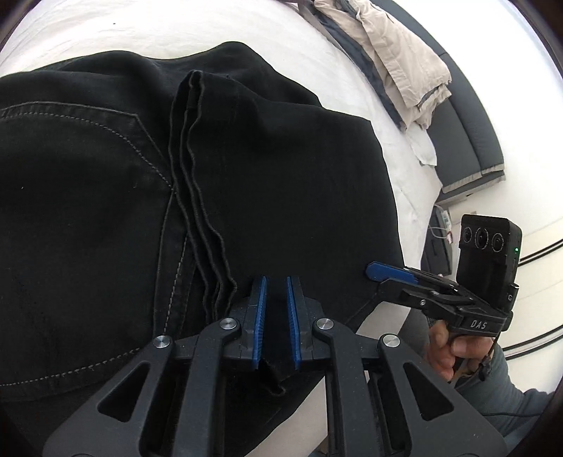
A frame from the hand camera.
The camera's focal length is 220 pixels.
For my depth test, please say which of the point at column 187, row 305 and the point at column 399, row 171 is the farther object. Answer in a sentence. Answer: The point at column 399, row 171 lies farther out.
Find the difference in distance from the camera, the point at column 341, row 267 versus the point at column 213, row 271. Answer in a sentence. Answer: I'd say 7.5 centimetres.
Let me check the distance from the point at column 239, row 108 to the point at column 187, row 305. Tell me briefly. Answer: Looks like 11.3 centimetres.
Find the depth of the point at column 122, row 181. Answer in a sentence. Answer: The camera is 8.4 centimetres from the point at column 122, row 181.
